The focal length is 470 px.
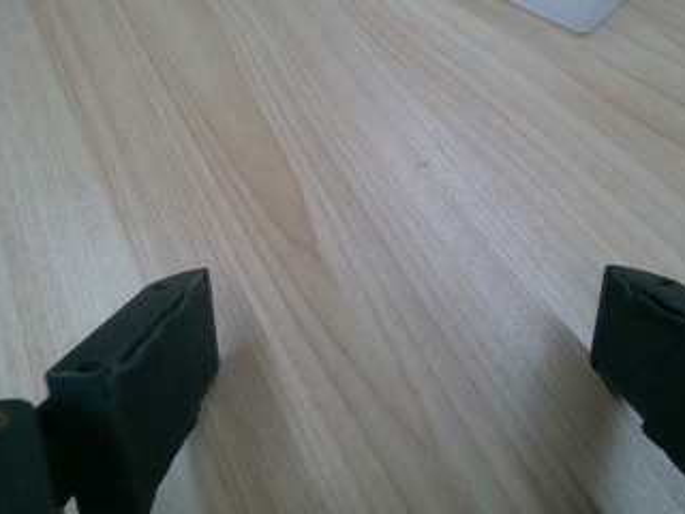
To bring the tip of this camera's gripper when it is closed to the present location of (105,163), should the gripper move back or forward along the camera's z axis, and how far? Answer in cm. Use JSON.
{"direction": "forward", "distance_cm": 1.8}

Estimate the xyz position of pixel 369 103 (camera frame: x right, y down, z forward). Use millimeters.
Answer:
(8, -45, 138)

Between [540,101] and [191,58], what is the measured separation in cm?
11.0

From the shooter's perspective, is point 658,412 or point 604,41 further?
point 604,41

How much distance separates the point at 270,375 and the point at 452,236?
0.178 ft

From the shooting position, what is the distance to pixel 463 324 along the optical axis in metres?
0.10

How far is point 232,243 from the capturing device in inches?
4.57

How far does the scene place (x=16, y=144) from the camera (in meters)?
0.14

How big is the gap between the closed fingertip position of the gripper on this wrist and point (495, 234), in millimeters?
27

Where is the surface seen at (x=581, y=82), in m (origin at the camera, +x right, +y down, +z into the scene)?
(0.073, -0.054, 0.139)

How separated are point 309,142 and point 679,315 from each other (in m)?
0.10

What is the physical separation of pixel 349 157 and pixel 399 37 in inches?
2.12

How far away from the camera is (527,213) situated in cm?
11.7

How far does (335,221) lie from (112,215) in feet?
0.19

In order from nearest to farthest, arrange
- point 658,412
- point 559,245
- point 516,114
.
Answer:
point 658,412 → point 559,245 → point 516,114

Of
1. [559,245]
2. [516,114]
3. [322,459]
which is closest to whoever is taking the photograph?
[322,459]

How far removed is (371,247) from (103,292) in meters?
0.06

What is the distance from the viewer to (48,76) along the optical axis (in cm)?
14.9

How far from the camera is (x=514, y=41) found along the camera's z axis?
0.489ft

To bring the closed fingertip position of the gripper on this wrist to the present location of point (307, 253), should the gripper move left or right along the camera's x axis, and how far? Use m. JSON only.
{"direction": "left", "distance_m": 0.022}

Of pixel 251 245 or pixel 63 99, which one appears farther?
pixel 63 99

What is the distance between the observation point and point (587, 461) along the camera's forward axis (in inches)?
3.48

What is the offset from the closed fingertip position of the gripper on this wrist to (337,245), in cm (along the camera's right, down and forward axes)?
(-1.5, -0.9, 0.3)

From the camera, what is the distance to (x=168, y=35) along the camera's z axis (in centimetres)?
15.6

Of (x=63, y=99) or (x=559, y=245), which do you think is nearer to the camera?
(x=559, y=245)

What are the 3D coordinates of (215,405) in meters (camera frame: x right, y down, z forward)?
(-0.026, 0.031, 0.097)

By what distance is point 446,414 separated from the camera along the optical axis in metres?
0.09
